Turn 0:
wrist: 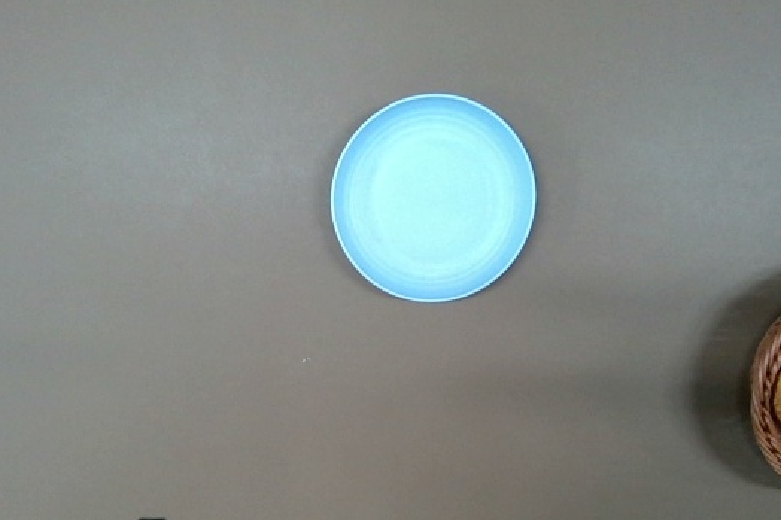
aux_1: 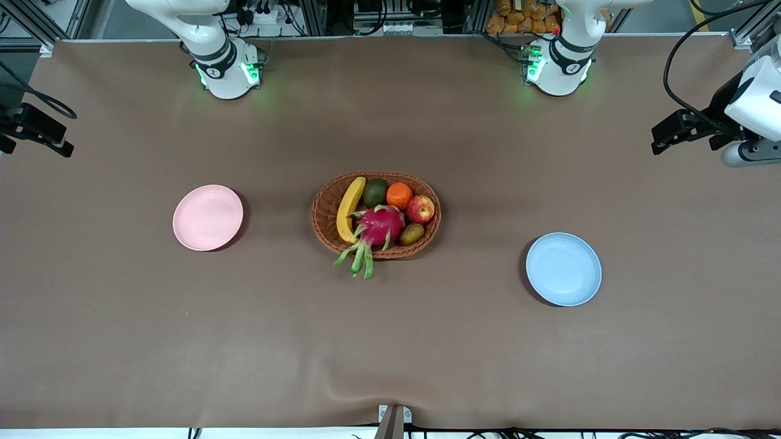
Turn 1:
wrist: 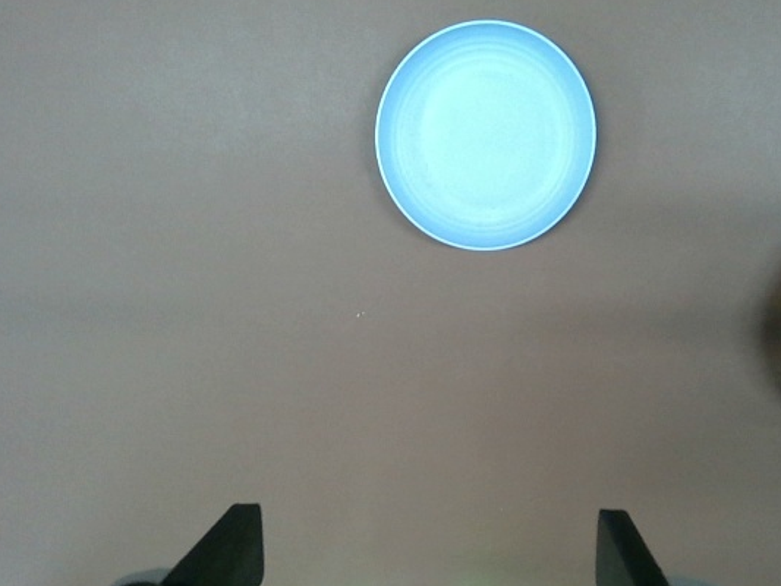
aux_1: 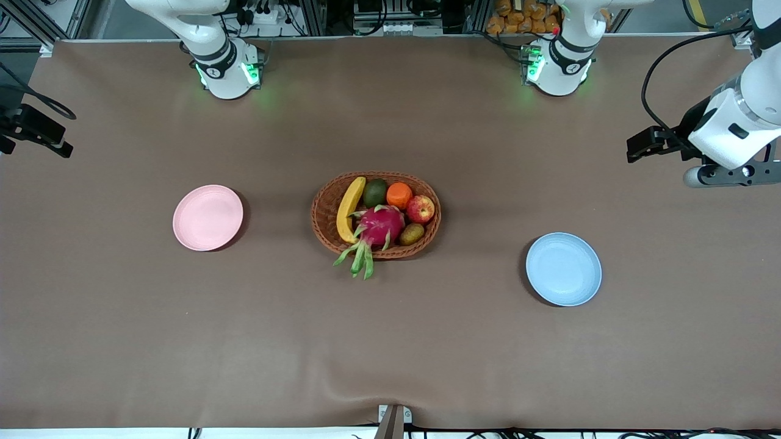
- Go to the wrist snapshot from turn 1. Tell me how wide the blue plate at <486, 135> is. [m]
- About 0.202 meters
